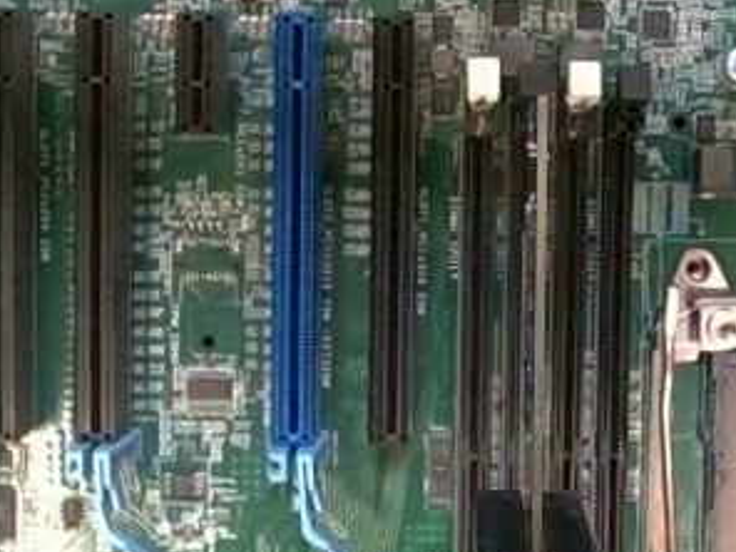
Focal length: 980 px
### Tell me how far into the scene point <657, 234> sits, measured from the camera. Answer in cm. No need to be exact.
Around 21 centimetres.

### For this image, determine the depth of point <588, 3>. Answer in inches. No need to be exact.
About 8 inches.

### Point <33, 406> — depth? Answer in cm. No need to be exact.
That's 22 centimetres.

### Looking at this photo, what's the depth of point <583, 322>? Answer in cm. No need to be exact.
Maybe 21 centimetres.

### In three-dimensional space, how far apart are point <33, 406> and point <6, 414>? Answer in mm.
~9 millimetres

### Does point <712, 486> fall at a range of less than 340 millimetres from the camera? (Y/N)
Y

